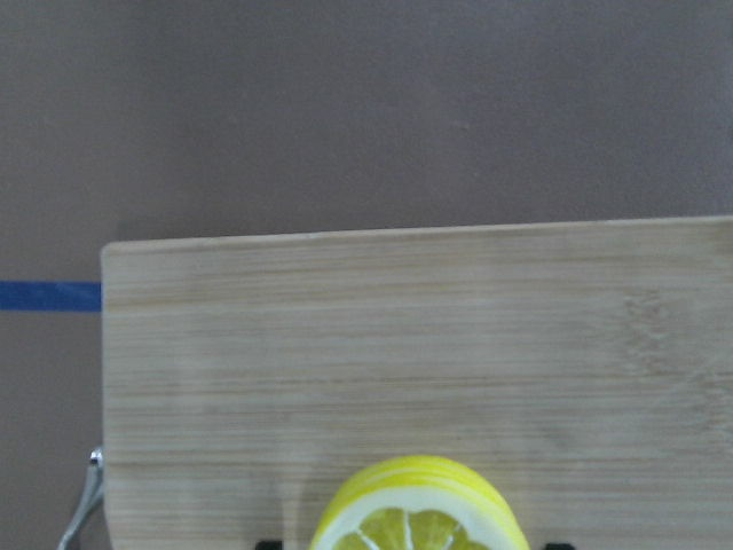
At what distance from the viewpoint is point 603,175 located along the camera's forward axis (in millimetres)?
166

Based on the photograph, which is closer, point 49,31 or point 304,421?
point 304,421

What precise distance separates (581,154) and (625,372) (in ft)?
0.224

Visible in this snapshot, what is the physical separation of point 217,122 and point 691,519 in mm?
187

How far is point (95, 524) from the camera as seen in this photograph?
17.4 centimetres

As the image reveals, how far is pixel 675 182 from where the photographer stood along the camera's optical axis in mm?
164

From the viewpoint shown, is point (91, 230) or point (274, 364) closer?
point (274, 364)

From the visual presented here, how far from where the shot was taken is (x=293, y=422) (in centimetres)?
15.5

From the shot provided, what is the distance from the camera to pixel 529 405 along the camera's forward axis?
15.0 cm

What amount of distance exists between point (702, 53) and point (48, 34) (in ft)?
0.712

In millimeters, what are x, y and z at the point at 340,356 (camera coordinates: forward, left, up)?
(154, 8, -24)

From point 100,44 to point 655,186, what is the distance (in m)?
0.190

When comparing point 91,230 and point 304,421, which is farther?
point 91,230

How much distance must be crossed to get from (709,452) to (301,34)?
0.176 meters

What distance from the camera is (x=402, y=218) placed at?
0.560ft

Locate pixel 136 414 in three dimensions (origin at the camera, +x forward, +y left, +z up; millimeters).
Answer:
(158, 69, -42)

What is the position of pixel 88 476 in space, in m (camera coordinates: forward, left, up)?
(0.171, 0.090, -0.066)

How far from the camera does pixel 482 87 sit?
0.170m

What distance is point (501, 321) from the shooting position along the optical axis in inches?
5.94

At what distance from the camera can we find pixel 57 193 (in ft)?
0.593

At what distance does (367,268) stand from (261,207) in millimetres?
45
